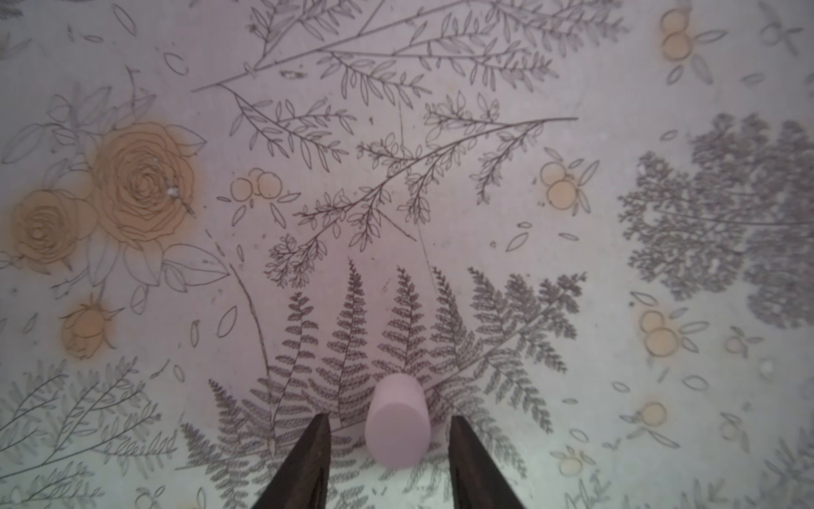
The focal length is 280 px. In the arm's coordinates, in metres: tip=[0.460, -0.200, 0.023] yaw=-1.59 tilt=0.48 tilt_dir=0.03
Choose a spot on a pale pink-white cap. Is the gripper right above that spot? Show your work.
Pale pink-white cap: pixel (398, 422)
Spot straight below the gripper: (397, 425)
Error right in the image ≈ 0.001 m
Error up in the image ≈ 0.007 m
Image right, in the arm's axes = (cos(yaw), sin(yaw)) = (cos(-1.59), sin(-1.59)) = (-0.019, -1.000)
Image up, in the arm's axes = (-sin(yaw), cos(yaw)) = (1.000, -0.019)
Move = error right * image right + error up * image up = 0.001 * (-0.019, -1.000) + 0.007 * (1.000, -0.019) = (0.007, -0.001) m
Target = tip + move = (0.460, -0.200) + (0.007, -0.001) = (0.467, -0.201) m
Distance to move = sqrt(0.007^2 + (-0.001)^2) = 0.007 m
Lined up (within 0.02 m)? 0.007 < 0.02, so yes
